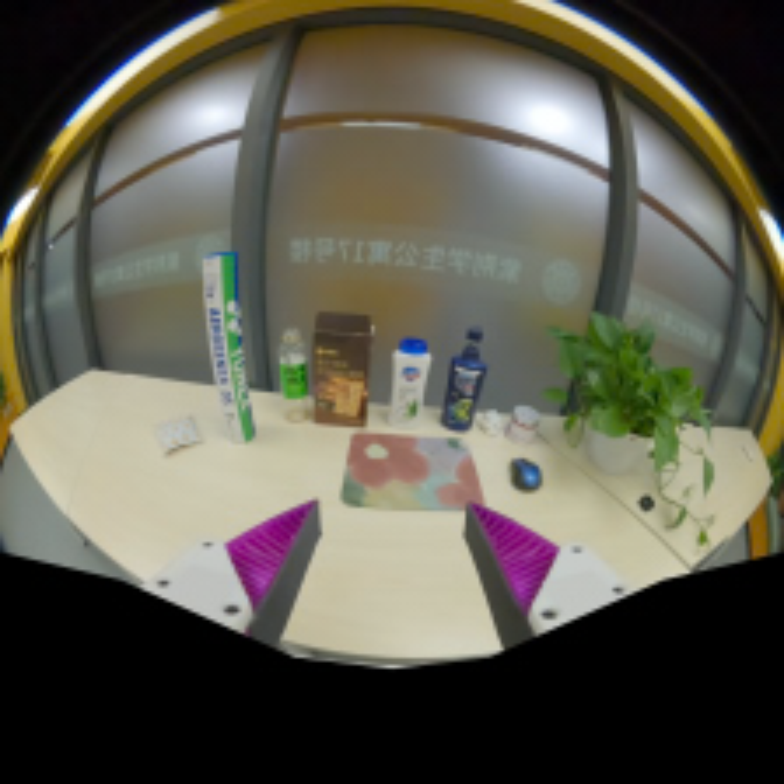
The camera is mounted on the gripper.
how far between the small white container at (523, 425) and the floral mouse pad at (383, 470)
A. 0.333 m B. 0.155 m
A

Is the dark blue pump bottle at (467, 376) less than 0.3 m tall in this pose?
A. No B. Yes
B

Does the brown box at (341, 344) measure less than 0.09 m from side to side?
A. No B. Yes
A

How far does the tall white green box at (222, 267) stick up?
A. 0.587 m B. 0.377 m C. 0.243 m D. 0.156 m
B

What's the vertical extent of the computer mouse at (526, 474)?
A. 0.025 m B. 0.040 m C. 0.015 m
B

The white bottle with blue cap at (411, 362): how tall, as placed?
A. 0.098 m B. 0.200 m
B

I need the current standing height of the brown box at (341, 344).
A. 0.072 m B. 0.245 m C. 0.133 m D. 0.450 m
B

